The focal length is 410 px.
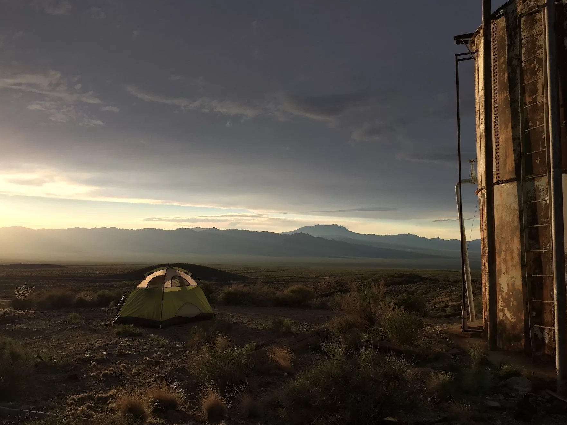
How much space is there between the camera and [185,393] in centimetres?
761

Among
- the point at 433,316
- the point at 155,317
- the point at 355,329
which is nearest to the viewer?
the point at 355,329

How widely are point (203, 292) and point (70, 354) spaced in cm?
674

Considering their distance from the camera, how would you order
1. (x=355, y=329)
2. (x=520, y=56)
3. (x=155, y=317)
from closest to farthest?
1. (x=520, y=56)
2. (x=355, y=329)
3. (x=155, y=317)

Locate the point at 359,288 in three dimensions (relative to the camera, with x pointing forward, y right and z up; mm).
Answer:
(17136, 3119, -3138)

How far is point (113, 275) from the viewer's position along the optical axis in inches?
2217

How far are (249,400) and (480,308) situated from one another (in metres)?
13.5

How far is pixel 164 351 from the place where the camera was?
10.9m

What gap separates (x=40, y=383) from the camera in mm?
8067

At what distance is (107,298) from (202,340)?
13.5 meters

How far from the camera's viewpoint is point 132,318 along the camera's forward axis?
577 inches

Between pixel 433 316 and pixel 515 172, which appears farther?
pixel 433 316

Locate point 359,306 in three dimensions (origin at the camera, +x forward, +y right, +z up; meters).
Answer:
(12.84, 2.33, -2.91)

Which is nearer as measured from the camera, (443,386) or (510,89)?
(443,386)

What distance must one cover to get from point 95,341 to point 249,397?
7.32 meters

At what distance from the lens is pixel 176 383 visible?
754 cm

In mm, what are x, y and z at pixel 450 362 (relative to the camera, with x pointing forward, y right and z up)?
(8979, 3573, -3210)

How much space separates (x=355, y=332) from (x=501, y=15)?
857 cm

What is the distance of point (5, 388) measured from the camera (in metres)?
7.27

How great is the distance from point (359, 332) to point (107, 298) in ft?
54.1

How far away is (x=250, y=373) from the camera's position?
28.6 ft

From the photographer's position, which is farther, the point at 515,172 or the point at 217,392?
the point at 515,172

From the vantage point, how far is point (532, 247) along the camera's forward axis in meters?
8.81
